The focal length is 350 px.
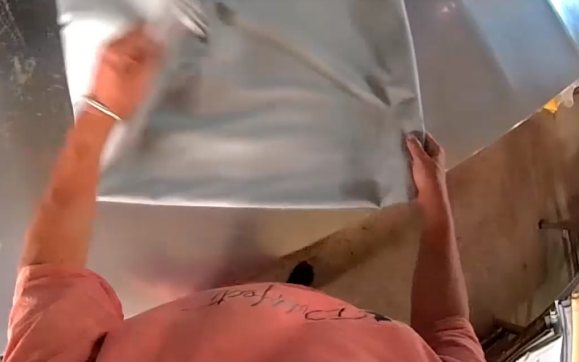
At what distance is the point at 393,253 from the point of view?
52.48 inches

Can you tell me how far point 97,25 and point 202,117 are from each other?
220 millimetres

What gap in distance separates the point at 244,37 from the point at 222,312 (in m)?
0.454

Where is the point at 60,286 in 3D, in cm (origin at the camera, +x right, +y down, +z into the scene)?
(-19.4, 9.4, 24.1)

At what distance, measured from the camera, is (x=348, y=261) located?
4.569 feet

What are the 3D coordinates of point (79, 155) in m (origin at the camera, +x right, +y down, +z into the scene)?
(-0.219, -0.026, 0.316)

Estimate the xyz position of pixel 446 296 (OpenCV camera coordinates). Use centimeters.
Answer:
(20.5, 14.7, 39.6)

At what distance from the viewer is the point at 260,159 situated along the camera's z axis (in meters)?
0.528

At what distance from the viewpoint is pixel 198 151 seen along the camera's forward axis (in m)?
0.512

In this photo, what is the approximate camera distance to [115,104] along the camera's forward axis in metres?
0.319

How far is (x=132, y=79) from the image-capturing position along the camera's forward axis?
31.8cm

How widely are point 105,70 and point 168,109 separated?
21.1cm

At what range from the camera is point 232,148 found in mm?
523

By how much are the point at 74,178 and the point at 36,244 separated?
8.1 cm

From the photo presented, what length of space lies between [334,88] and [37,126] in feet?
1.703

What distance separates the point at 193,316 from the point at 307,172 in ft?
1.069

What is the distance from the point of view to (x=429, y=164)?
505 mm

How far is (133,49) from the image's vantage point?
0.304 meters
